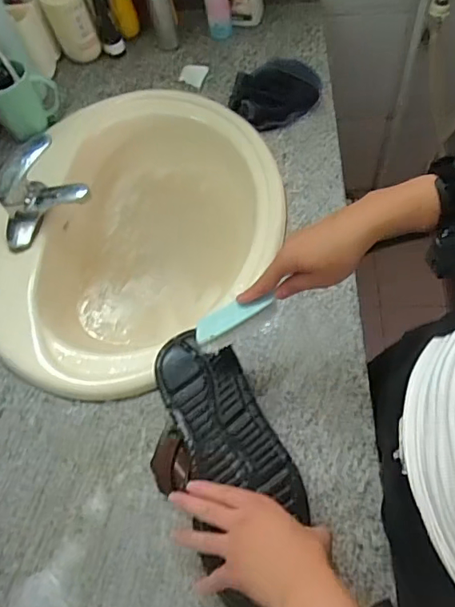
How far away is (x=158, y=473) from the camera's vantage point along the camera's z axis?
1.879 feet

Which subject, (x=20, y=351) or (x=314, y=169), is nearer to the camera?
(x=20, y=351)

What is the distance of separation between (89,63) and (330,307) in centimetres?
65.0

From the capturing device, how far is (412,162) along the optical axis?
129.8 centimetres

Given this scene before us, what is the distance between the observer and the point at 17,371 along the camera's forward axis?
66.5 cm

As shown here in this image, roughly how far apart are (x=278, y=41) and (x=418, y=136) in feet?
1.74

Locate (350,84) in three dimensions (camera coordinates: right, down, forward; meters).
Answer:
(0.301, -0.536, 1.144)

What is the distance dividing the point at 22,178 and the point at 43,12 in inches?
13.76

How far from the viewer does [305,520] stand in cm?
51.0

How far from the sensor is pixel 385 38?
40.88 inches

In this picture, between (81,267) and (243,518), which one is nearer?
(243,518)

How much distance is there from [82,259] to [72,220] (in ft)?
0.21

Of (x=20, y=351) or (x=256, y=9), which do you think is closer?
(x=20, y=351)

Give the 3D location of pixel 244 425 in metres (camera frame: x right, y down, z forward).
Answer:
(0.020, 0.130, 0.558)

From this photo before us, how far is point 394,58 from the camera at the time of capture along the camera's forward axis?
1116 millimetres

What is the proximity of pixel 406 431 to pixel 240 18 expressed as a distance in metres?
0.80

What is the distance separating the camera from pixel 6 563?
573 millimetres

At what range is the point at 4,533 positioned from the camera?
1.923 ft

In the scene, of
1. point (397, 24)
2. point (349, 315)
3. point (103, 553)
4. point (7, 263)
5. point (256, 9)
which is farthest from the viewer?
point (397, 24)

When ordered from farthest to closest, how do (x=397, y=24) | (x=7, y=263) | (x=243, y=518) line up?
(x=397, y=24)
(x=7, y=263)
(x=243, y=518)

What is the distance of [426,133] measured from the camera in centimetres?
121.1

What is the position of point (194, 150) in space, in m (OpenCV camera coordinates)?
(-0.056, -0.262, 0.834)

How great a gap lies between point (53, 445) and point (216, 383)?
209 millimetres
